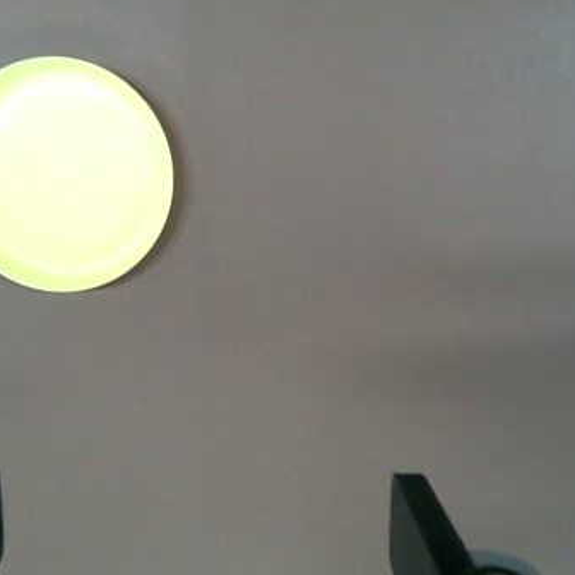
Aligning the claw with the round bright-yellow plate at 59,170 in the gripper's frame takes 0.136 m left and 0.080 m up.
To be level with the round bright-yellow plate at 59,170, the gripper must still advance 0.376 m.
